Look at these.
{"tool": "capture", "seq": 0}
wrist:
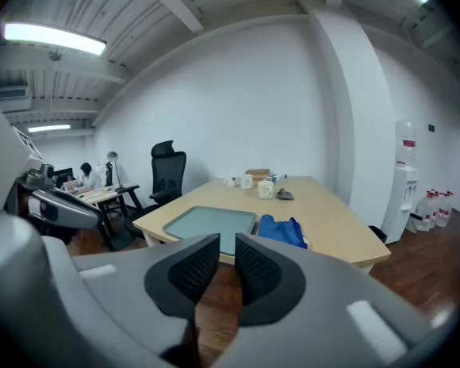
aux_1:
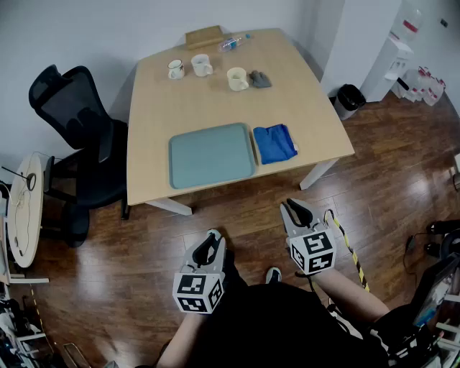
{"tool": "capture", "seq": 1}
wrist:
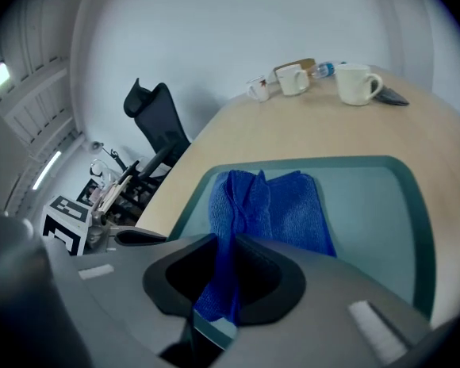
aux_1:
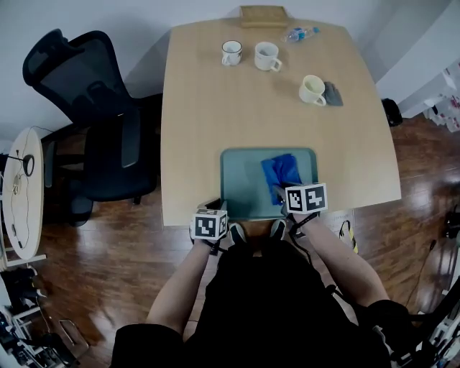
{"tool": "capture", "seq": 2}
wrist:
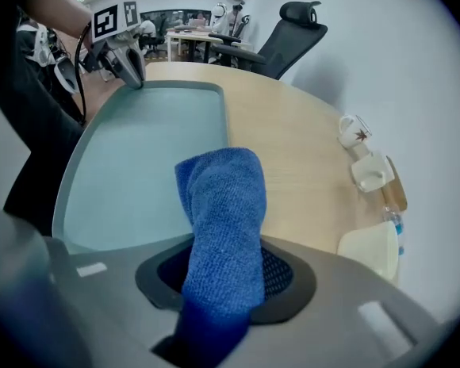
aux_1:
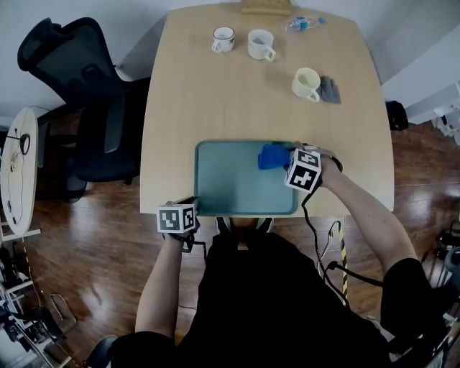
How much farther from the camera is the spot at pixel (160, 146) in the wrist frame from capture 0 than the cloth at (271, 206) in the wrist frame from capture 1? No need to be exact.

94 centimetres

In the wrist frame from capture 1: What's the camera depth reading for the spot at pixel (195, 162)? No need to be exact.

35 centimetres

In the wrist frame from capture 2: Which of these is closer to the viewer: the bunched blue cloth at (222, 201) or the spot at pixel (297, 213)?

The bunched blue cloth at (222, 201)

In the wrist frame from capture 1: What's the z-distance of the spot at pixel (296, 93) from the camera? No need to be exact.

31 centimetres

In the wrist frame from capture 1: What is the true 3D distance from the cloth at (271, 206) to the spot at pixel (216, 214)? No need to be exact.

7 centimetres

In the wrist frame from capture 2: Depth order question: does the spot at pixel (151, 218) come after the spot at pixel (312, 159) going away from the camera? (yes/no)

No

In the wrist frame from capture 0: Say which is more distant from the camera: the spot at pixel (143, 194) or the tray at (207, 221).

The spot at pixel (143, 194)

